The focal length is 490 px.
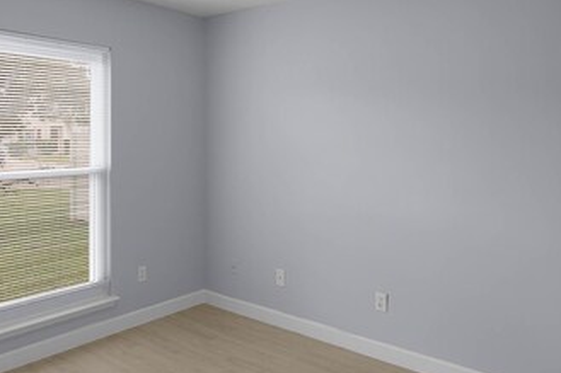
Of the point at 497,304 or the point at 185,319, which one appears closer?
the point at 497,304

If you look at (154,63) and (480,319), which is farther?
(154,63)

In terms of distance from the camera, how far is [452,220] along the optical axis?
315cm

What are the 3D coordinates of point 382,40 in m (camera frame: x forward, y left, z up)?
(3.36, -0.70, 1.02)

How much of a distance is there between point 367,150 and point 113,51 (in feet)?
6.77

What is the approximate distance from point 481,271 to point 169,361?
2095mm

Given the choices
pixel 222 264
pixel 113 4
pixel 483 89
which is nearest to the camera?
pixel 483 89

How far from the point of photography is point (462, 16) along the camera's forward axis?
3.02 metres

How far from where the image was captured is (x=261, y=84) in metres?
4.06

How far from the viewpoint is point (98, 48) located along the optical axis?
3.59 meters

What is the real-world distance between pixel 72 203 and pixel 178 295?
1.29 m

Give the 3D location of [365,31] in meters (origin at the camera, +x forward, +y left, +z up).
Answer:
(3.44, -0.60, 1.10)

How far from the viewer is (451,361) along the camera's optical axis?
3.23 meters

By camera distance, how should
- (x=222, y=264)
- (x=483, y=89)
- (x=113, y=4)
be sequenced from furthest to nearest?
(x=222, y=264) > (x=113, y=4) > (x=483, y=89)

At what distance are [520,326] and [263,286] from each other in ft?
6.40

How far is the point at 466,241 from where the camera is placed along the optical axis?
10.2 feet

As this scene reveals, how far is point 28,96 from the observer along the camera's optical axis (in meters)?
3.26

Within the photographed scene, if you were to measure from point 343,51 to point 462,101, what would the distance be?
0.95 m

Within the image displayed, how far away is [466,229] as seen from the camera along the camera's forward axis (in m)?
3.10

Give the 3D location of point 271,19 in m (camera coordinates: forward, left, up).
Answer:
(3.95, 0.08, 1.38)

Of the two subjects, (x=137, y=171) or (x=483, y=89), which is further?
(x=137, y=171)

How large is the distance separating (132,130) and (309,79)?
1.47 m

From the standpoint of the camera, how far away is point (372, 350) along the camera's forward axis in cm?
356
